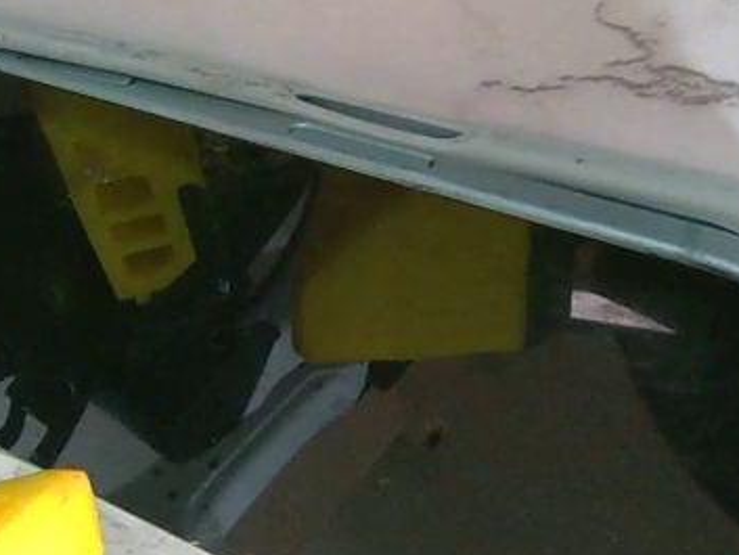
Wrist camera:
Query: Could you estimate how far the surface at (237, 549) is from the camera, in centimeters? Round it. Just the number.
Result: 13
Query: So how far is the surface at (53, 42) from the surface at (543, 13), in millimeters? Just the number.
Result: 68
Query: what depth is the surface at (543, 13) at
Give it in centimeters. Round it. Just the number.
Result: 9
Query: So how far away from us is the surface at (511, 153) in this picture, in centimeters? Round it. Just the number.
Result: 10
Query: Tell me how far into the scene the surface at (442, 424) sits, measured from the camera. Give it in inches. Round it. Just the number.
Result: 4
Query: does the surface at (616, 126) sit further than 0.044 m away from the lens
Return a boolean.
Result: True
